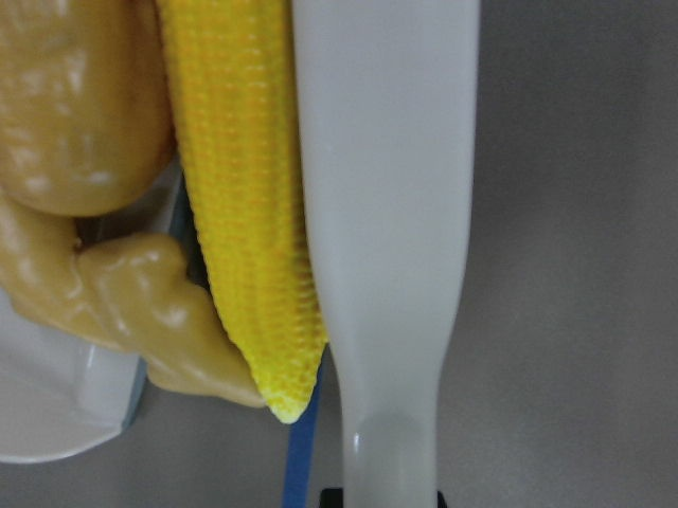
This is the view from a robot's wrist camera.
<question>Find the distance between pixel (301, 203) and pixel (325, 220). I need it in mm.</question>
<answer>24mm</answer>
<question>Which one's nearer, pixel (301, 203) or pixel (325, 220)?</question>
<answer>pixel (325, 220)</answer>
<question>In three-dimensional space, how far apart are pixel (599, 59) and pixel (543, 296)? I need it in mm.</question>
<answer>76mm</answer>
<question>please estimate depth for pixel (84, 333)
I need it in mm.</question>
<answer>158mm</answer>
